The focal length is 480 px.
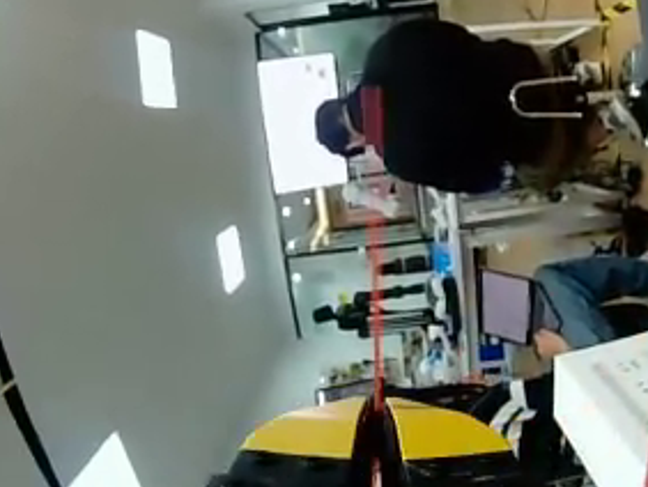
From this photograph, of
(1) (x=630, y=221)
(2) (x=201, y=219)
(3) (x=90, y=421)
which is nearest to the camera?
(1) (x=630, y=221)

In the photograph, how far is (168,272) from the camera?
3481 millimetres

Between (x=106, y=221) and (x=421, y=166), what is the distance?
6.989 feet

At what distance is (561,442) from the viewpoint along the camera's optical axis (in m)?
0.987

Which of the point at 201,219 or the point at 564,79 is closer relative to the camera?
the point at 564,79

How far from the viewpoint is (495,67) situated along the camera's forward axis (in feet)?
4.106

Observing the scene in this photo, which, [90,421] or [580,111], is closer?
[580,111]

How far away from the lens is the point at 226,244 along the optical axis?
4.710 meters

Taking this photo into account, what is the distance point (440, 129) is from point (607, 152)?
3.398ft

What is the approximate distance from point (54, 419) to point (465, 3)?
172.68 inches

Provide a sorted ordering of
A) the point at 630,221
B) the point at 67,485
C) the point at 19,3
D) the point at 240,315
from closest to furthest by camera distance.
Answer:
1. the point at 630,221
2. the point at 19,3
3. the point at 67,485
4. the point at 240,315

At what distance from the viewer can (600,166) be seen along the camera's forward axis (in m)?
1.855

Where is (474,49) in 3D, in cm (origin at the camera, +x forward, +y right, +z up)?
(126.0, 42.6, 55.4)

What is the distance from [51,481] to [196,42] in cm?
379.6

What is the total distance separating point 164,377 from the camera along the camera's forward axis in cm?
321.4

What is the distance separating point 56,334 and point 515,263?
3.118 metres

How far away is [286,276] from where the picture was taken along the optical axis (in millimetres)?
6033

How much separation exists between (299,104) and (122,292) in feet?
5.454

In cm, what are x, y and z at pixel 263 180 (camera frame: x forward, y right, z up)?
(600.6, -76.7, 77.9)

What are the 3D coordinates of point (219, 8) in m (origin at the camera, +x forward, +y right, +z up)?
(4.242, -1.068, 2.247)

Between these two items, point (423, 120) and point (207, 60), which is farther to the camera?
point (207, 60)

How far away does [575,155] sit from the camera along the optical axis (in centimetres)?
144.0

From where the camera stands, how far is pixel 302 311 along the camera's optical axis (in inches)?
241.73
